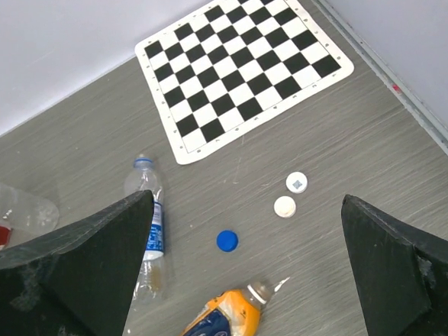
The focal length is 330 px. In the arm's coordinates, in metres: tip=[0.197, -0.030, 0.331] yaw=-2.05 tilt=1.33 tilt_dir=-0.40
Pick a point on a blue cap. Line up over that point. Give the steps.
Blue cap: at (228, 238)
Going straight down, the gripper lands at: (320, 277)
Gap right in the picture ~ -0.126 m
Gap up in the picture ~ 0.056 m
Picture right, in the arm's axes = (cos(yaw), sin(yaw)) = (cos(-2.05), sin(-2.05)) = (-0.461, -0.887)
Picture up, in the arm's axes = (-sin(yaw), cos(yaw)) = (0.887, -0.461)
Move = gap right * picture right + gap up * picture up = -0.126 * (-0.461, -0.887) + 0.056 * (0.887, -0.461) = (0.108, 0.086) m
New position = tip + move = (0.197, -0.030) + (0.108, 0.086) = (0.305, 0.056) m
Length of the move = sqrt(0.108**2 + 0.086**2) = 0.138 m
Lined up before moving (within 0.02 m)? 0.138 >= 0.02, so no
